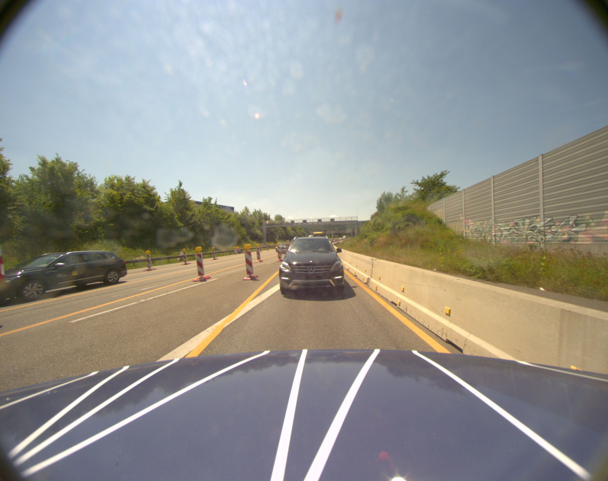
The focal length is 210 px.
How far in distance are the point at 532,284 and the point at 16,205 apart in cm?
3500

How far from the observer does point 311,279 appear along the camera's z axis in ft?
18.6

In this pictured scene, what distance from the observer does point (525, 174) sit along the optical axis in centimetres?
1317

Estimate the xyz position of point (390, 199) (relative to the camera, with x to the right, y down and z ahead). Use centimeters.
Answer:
(2233, -1140, 5579)

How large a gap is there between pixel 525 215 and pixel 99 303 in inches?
851

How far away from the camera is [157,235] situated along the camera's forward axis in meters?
30.8

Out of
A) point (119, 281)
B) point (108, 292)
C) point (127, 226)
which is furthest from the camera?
point (127, 226)

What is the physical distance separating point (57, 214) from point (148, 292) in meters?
22.3

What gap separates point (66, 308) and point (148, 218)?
27789mm

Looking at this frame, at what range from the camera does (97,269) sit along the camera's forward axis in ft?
31.3

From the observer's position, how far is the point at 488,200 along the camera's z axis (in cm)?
1659

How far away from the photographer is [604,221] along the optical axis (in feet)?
29.9

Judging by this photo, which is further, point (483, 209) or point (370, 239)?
point (370, 239)

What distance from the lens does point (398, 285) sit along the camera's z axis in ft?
16.0

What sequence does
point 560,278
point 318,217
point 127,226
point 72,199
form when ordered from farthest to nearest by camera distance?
point 318,217, point 127,226, point 72,199, point 560,278

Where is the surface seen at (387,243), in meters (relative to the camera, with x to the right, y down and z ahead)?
(8.56, 0.04, 22.33)

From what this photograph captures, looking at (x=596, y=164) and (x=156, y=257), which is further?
(x=156, y=257)

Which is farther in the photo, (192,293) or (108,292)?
(108,292)

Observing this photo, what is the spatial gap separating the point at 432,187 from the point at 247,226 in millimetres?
45857

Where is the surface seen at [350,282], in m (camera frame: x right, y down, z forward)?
(1.82, 1.58, 8.56)

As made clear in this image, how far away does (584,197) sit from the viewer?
32.5 feet

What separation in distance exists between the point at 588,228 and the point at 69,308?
20651mm

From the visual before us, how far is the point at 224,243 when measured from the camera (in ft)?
147
